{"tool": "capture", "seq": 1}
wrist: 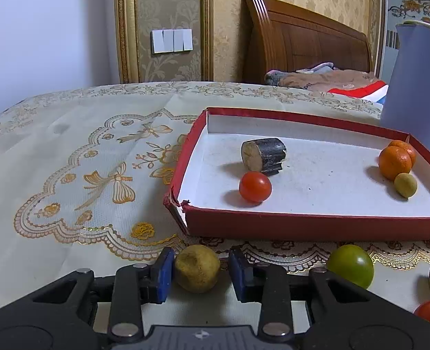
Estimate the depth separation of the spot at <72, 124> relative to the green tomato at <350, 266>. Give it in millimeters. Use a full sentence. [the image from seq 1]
From the viewpoint, the spot at <72, 124> is farther than the green tomato at <350, 266> by approximately 251 millimetres.
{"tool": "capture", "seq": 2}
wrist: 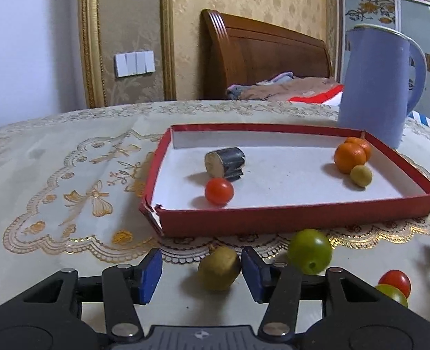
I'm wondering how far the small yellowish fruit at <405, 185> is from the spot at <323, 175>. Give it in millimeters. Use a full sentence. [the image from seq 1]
The vector from the spot at <323, 175> to the small yellowish fruit at <405, 185> has a length of 99 millimetres.
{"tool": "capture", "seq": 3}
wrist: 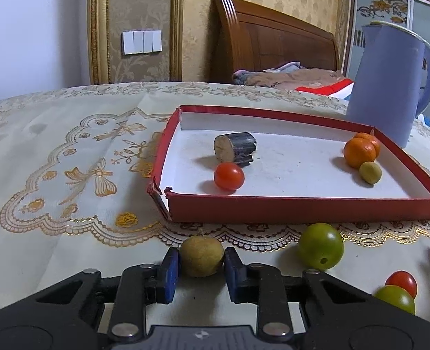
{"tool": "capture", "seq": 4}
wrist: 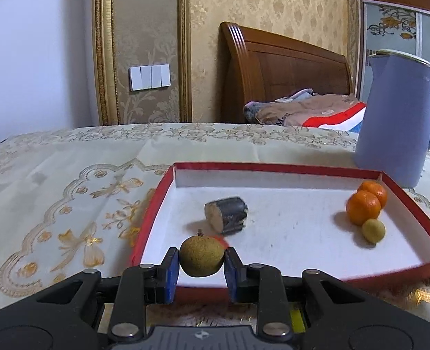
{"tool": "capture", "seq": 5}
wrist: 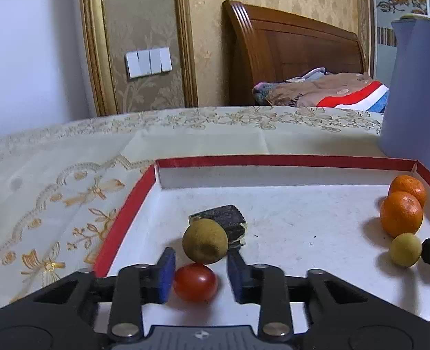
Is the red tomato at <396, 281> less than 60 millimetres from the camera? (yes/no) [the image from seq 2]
no
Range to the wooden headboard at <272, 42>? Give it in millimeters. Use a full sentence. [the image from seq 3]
The z-distance from the camera to the wooden headboard at <272, 42> is 1408 millimetres.
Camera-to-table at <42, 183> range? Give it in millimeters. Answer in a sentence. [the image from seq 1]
The distance from the camera to the table at <42, 183> comes out to 239 millimetres.
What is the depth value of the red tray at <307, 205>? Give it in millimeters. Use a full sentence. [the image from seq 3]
The camera is separated from the red tray at <307, 205> by 191 millimetres.
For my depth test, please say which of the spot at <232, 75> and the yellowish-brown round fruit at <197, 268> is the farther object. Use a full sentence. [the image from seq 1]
Of the two, the spot at <232, 75> and the yellowish-brown round fruit at <197, 268>, the farther is the spot at <232, 75>.
